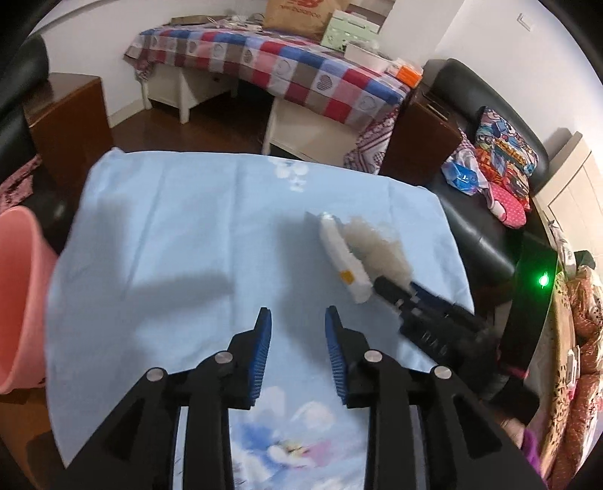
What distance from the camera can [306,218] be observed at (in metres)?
0.25

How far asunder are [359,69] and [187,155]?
2.176 ft

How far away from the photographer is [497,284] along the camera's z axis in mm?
705

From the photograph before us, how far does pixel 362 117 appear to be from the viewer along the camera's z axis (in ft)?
2.05

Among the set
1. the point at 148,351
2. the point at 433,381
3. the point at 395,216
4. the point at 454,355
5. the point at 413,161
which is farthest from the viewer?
the point at 413,161

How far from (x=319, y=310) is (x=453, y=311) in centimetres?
13.2

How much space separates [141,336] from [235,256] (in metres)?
0.11

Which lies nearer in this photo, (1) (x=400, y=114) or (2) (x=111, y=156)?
(2) (x=111, y=156)

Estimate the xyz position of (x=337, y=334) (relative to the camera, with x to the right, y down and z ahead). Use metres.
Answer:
(0.016, 0.034, 0.096)

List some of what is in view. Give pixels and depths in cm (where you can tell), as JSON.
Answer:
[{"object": "pink bin", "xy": [19, 302]}, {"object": "black sofa", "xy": [465, 216], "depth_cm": 63.1}, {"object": "brown cabinet", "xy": [72, 121]}, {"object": "checked-cloth table", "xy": [286, 60], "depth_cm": 55.1}, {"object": "white wrapper", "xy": [341, 256], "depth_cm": 21.7}]

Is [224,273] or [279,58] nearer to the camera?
[224,273]

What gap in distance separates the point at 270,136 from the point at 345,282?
33.82 inches

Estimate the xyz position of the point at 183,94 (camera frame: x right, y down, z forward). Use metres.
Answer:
(-0.572, -0.789, 0.826)

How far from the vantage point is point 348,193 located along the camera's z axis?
28.5 centimetres

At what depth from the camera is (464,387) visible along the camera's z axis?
0.05 m

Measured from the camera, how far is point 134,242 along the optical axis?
18.2 centimetres

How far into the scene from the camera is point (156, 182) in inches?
8.35

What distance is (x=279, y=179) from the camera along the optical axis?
260mm
